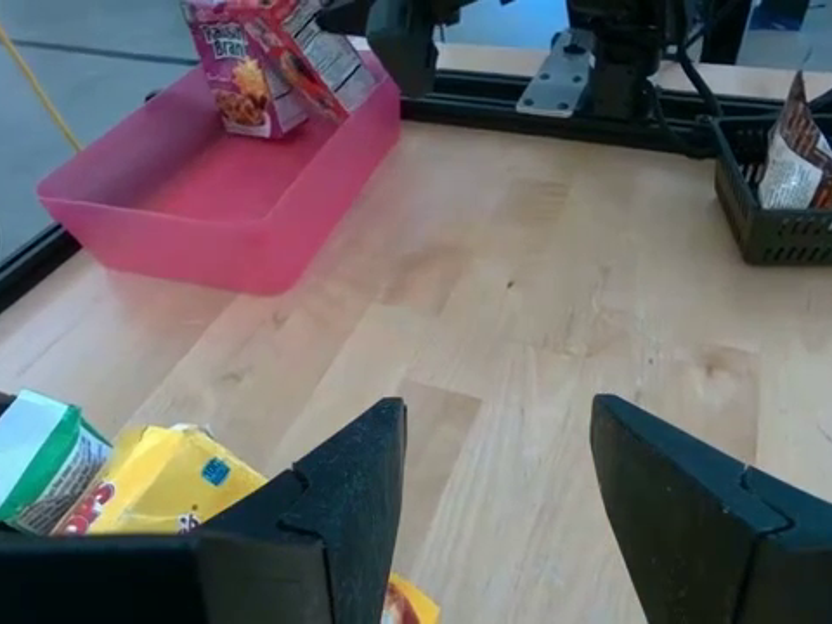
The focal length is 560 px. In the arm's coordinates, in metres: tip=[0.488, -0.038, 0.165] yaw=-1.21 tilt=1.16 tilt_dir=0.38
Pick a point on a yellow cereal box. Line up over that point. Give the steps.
Yellow cereal box: pixel (170, 479)
Where the gripper would land: below the picture
Offset right in the picture ≈ -0.093 m
Offset up in the picture ≈ 0.020 m
Picture right, in the arm's axes = (cos(yaw), sin(yaw)) = (cos(-1.21), sin(-1.21)) = (0.353, -0.936)
Picture up, in the arm's axes = (-sin(yaw), cos(yaw)) = (0.936, 0.353)
Move = offset right * picture right + offset up * picture up = -0.093 * (0.353, -0.936) + 0.020 * (0.936, 0.353) = (-0.014, 0.094) m
Target = tip + move = (0.488, -0.038) + (-0.014, 0.094) = (0.474, 0.056) m
Length of the move = sqrt((-0.014)^2 + 0.094^2) = 0.095 m
Lined up before the move (within 0.02 m)? 0.095 >= 0.02, so no
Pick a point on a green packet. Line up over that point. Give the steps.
Green packet: pixel (16, 484)
Where the gripper would land: below the picture
Offset right in the picture ≈ -0.138 m
Offset up in the picture ≈ 0.019 m
Picture right, in the arm's axes = (cos(yaw), sin(yaw)) = (cos(-1.21), sin(-1.21)) = (0.353, -0.936)
Picture up, in the arm's axes = (-sin(yaw), cos(yaw)) = (0.936, 0.353)
Move = offset right * picture right + offset up * picture up = -0.138 * (0.353, -0.936) + 0.019 * (0.936, 0.353) = (-0.031, 0.136) m
Target = tip + move = (0.488, -0.038) + (-0.031, 0.136) = (0.457, 0.098) m
Length of the move = sqrt((-0.031)^2 + 0.136^2) = 0.139 m
Lined up before the move (within 0.02 m)? 0.139 >= 0.02, so no
